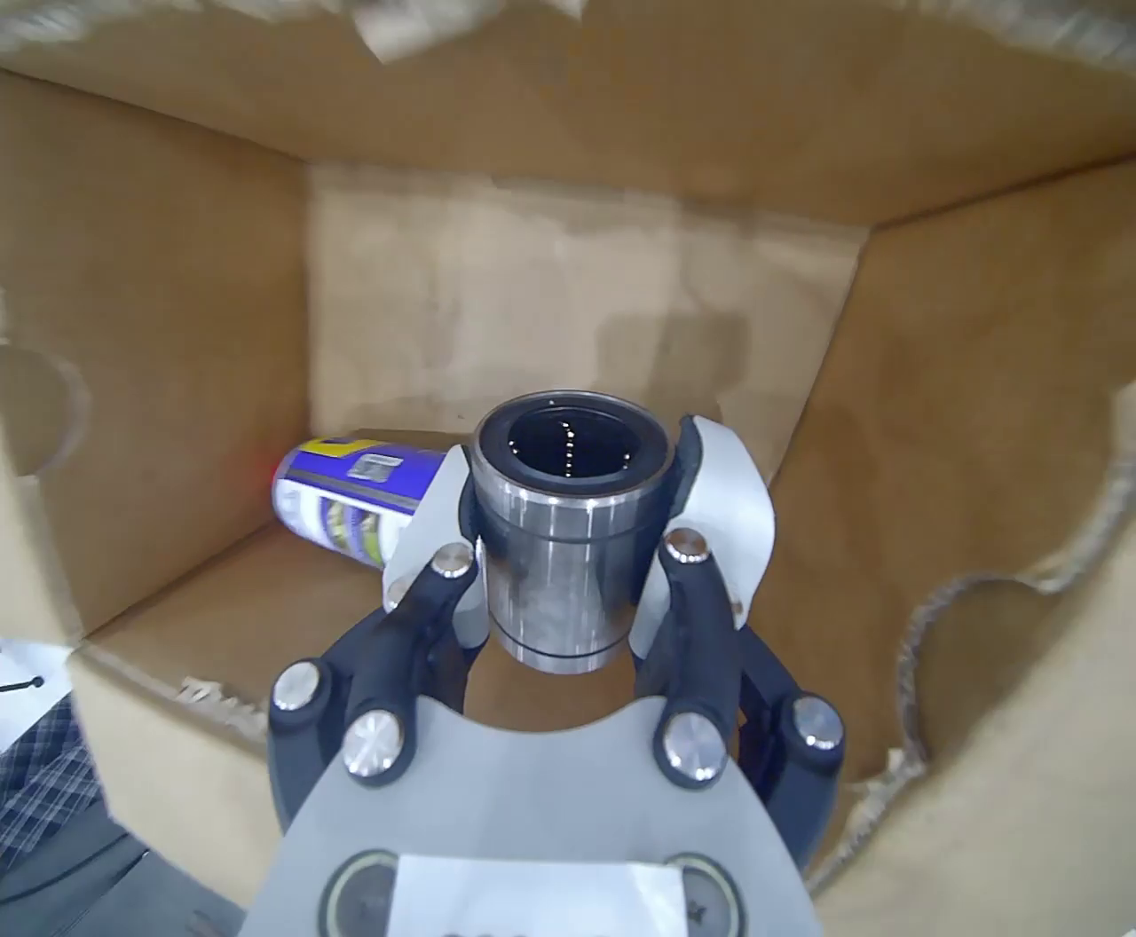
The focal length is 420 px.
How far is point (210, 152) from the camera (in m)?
0.166
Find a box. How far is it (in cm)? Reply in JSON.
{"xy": [854, 235], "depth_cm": 18.0}
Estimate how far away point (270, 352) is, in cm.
22.8
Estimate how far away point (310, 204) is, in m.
0.231
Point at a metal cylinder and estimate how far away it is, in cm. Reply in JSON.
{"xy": [573, 547], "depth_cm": 9.5}
